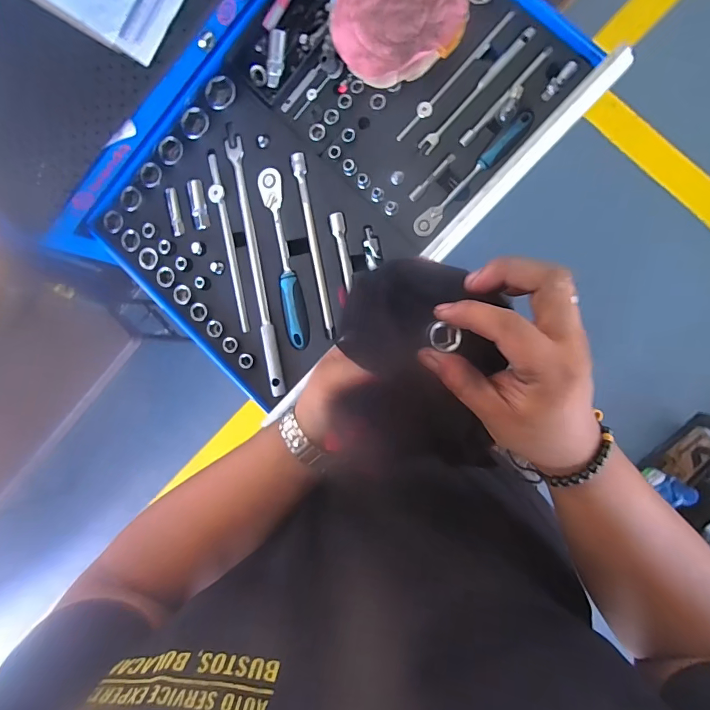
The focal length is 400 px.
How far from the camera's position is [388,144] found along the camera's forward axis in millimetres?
519

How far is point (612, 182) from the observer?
4.348 ft

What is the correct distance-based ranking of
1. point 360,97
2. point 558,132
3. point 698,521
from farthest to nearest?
point 698,521 > point 360,97 > point 558,132

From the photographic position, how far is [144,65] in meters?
0.483

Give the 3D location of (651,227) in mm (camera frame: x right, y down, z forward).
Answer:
(946, -407, 1277)

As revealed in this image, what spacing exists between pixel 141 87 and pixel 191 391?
5.170 feet

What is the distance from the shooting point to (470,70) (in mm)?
502

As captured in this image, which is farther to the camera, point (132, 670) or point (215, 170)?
point (215, 170)

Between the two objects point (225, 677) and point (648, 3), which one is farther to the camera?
point (648, 3)

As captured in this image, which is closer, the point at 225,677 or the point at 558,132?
the point at 225,677

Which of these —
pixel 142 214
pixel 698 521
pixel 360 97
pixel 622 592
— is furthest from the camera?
pixel 698 521

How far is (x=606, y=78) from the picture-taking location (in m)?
0.446

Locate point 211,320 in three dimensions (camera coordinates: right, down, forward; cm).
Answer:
(-20.0, -4.8, 56.1)

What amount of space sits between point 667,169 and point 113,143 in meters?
1.484

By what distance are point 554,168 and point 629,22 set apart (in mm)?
427

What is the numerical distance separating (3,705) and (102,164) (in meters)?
0.538

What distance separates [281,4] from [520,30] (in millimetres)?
301

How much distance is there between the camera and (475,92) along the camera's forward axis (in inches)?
19.76

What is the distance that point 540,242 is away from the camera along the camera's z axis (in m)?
1.545

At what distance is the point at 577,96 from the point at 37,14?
644mm

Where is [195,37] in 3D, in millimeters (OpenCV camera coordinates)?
(-188, -371, 483)

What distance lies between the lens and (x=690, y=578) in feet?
0.885

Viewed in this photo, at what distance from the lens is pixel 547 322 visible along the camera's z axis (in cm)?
23.2
